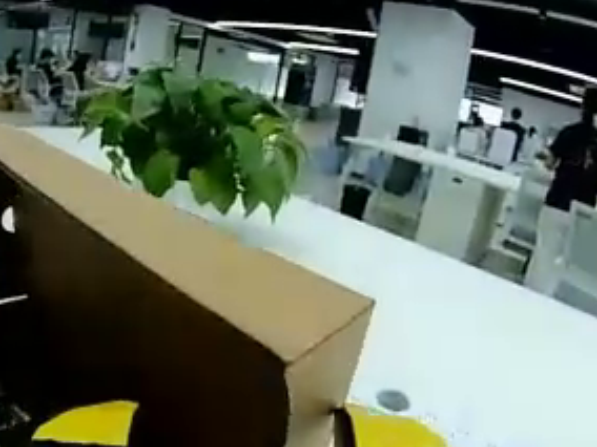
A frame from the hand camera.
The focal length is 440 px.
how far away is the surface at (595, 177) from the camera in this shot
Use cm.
Roughly 220.5 cm
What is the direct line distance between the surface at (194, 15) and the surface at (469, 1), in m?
Roughly 3.689 m
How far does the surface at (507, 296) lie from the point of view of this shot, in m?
Roughly 0.830 m
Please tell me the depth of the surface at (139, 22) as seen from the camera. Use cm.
Roughly 544.8 cm
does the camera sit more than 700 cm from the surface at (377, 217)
No
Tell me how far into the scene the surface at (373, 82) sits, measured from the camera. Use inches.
Roughly 215.1 in
